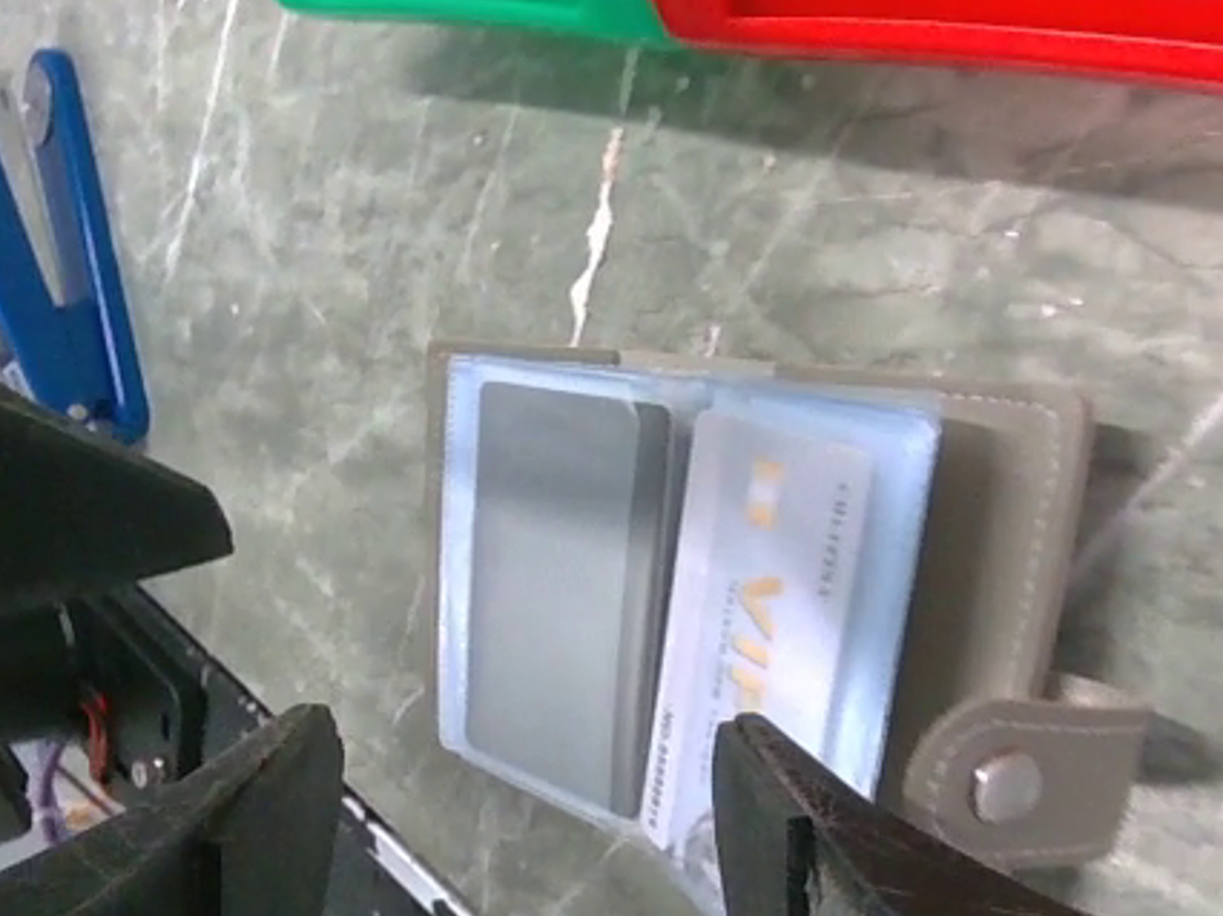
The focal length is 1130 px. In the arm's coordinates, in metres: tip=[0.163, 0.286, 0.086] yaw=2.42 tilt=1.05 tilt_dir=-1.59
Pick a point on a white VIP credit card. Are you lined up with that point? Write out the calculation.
White VIP credit card: at (773, 506)
Where the gripper would land, going straight down: (788, 663)
Offset right in the image ≈ -0.007 m
Offset up in the image ≈ 0.025 m
Image right, in the arm's axes = (cos(yaw), sin(yaw)) = (cos(2.42), sin(2.42)) = (-0.751, 0.661)
Image up, in the arm's axes = (-sin(yaw), cos(yaw)) = (-0.661, -0.751)
Move = offset right × image right + offset up × image up = -0.007 × (-0.751, 0.661) + 0.025 × (-0.661, -0.751) = (-0.011, -0.023) m
Goal = tip + move = (0.163, 0.286) + (-0.011, -0.023) = (0.152, 0.263) m
Length of the move = √((-0.011)² + (-0.023)²) = 0.025 m
Lined up (within 0.02 m)? 0.025 ≥ 0.02, so no
